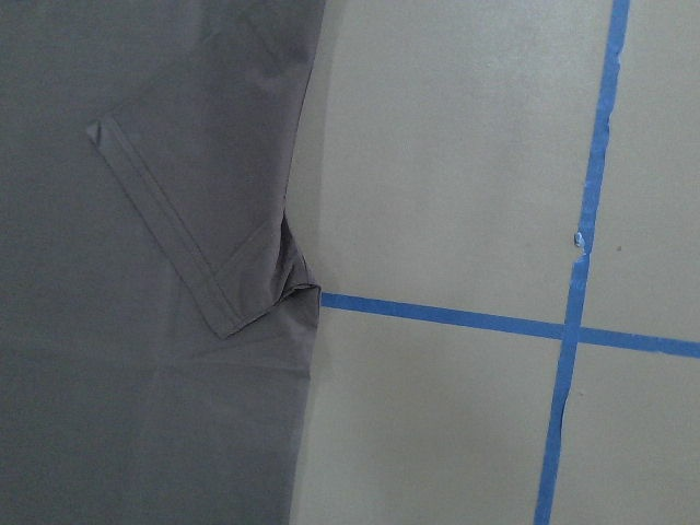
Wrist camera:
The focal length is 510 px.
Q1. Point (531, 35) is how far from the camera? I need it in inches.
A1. approx. 13 in

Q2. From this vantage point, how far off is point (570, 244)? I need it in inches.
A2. approx. 13 in

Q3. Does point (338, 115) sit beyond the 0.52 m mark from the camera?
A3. no

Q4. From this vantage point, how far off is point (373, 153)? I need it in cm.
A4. approx. 33 cm

